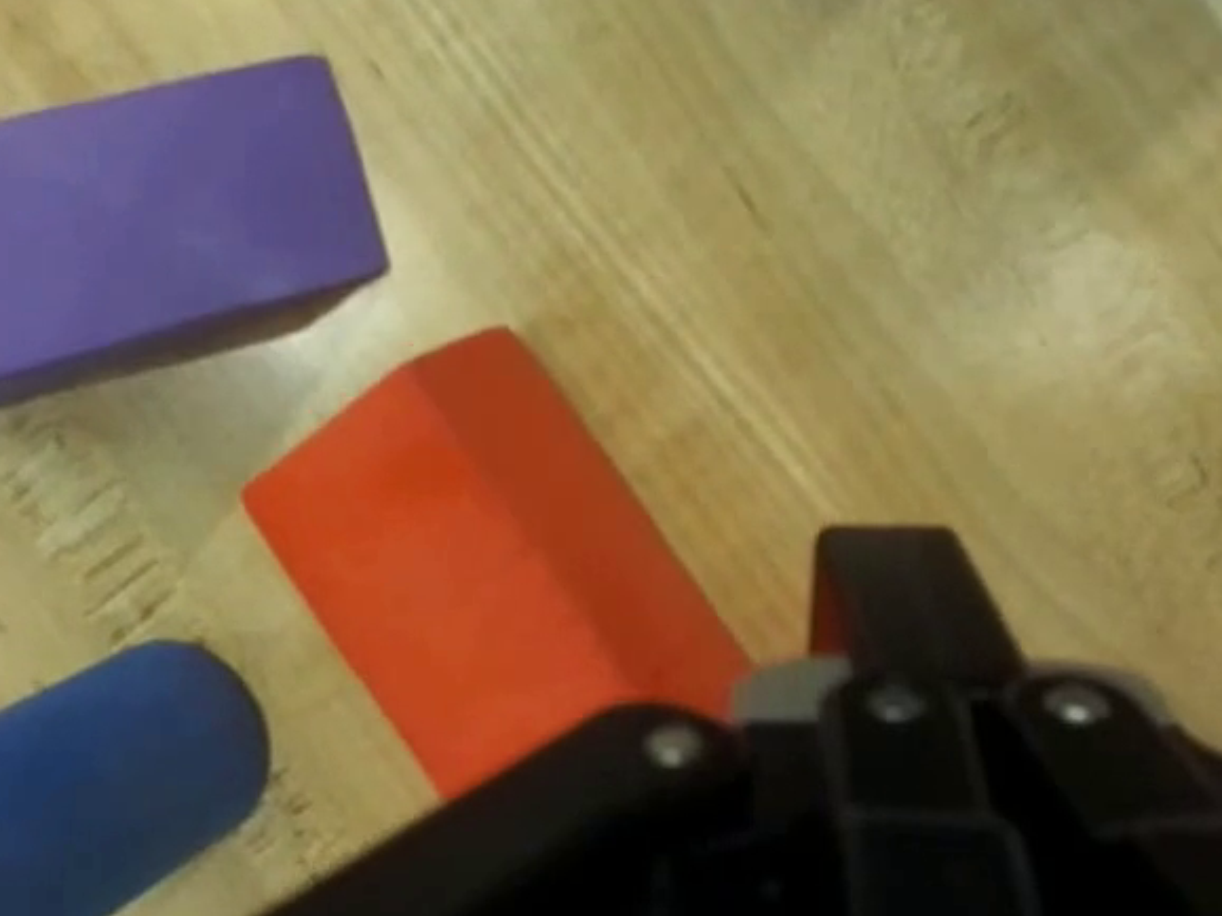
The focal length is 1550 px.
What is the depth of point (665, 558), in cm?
24.3
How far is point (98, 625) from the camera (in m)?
0.29
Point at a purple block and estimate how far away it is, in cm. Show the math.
Location: (115, 235)
Edges: (82, 103), (150, 365)
Size in pixels = sqrt((150 - 82)**2 + (365 - 103)**2) = 271 px
Actual size ~ 4.0 cm
Distance = focal length * actual size / size in pixels = 1550 * 4.0 / 271 = 22.9 cm
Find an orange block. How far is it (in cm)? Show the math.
Location: (507, 604)
Edges: (361, 679), (629, 492)
Size in pixels = sqrt((629 - 361)**2 + (679 - 492)**2) = 327 px
Actual size ~ 5.0 cm
Distance = focal length * actual size / size in pixels = 1550 * 5.0 / 327 = 23.7 cm
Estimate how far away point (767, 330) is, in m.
0.23
